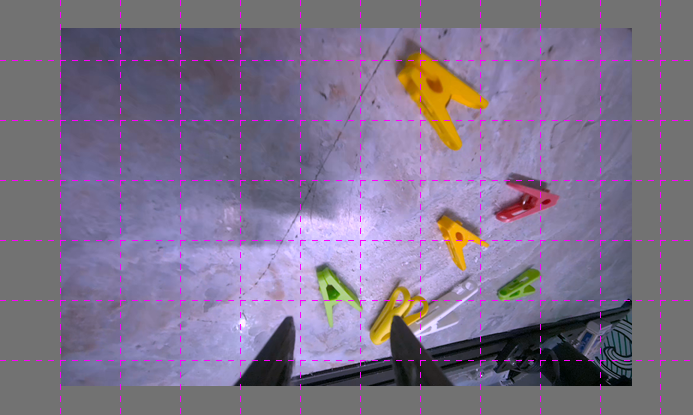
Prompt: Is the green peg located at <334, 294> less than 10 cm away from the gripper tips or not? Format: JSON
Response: {"result": true}

